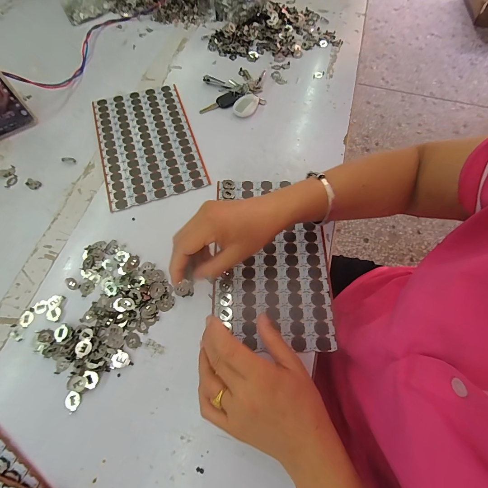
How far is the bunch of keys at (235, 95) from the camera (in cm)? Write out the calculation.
Edge pixels: (202, 80), (263, 80)
Real span ~ 11.4 cm
Span in pixels = 263 - 202 = 61 px
Focal length ~ 260 px
Distance = focal length * real span / span in pixels = 260 * 11.4 / 61 = 48.6 cm
